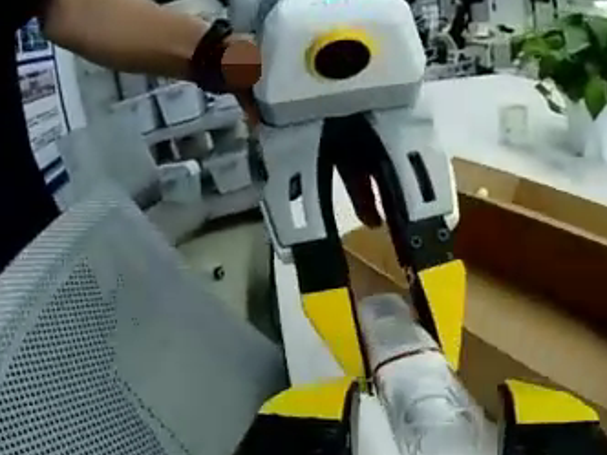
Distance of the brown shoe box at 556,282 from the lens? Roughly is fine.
31 cm.
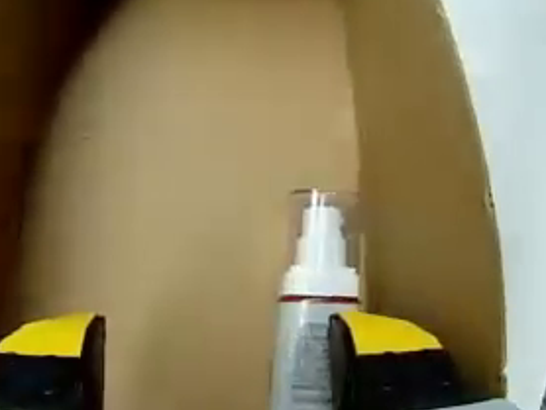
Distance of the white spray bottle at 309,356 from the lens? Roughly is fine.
13 cm.
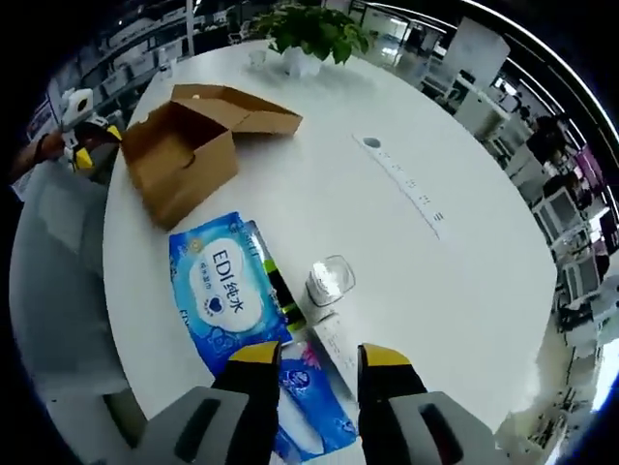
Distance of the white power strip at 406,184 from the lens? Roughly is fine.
36 cm.
